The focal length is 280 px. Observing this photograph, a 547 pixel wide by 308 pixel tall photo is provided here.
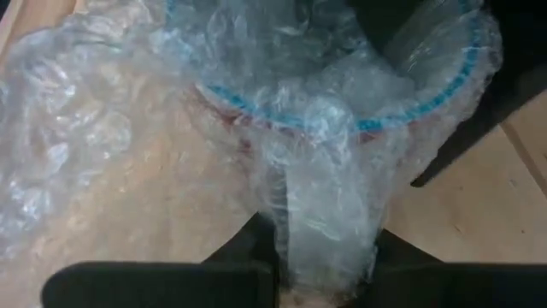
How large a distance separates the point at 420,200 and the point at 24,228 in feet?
0.692

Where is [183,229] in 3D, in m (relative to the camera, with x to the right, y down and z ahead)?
(-0.046, 0.038, 0.142)

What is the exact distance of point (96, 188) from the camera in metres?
0.150

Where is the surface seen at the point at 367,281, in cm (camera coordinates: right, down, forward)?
(2.1, 2.8, 6.2)

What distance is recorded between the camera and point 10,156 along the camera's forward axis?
15.9 cm

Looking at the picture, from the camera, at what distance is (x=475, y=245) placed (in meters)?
0.145

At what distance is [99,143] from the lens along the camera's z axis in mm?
164

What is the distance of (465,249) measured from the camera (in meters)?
0.144

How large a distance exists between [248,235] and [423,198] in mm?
128

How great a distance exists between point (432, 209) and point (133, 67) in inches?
8.21

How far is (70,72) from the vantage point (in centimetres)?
18.2

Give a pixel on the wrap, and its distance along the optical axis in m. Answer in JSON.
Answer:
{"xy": [329, 223], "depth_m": 0.066}

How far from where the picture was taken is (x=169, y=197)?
150 millimetres

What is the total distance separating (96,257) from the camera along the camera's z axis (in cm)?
13.3

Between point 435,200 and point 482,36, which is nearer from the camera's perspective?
point 482,36

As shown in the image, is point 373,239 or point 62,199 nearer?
point 373,239

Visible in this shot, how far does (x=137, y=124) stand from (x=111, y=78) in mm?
42

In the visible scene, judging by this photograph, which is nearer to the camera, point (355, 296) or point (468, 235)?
point (355, 296)
